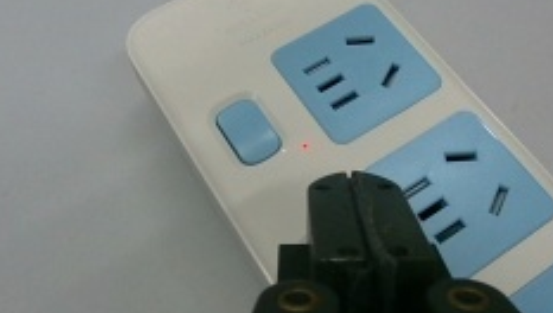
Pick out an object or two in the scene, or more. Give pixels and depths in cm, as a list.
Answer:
- power strip (198, 48): 14.4 cm

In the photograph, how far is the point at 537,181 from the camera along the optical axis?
0.118 metres

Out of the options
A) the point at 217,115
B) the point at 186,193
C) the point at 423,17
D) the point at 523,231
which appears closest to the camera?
the point at 523,231

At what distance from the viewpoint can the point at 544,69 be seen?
0.549ft

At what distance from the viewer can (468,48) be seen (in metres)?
0.173

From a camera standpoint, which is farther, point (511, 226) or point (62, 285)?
point (62, 285)

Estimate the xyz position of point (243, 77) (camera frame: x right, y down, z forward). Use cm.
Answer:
(-0.9, -2.1, 13.9)

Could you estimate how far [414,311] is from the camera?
0.243ft

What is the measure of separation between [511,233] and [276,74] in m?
0.071

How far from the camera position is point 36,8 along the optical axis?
0.195m

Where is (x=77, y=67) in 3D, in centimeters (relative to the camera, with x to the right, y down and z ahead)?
(-6.8, -3.0, 18.1)

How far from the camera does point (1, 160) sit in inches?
6.55

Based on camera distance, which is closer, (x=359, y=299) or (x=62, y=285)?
(x=359, y=299)

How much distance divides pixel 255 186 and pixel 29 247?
0.075 meters

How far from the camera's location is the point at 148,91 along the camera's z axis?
145mm

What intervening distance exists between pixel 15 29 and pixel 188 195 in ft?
0.310

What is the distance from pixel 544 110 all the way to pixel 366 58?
2.64 inches

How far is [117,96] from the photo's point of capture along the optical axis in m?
0.175
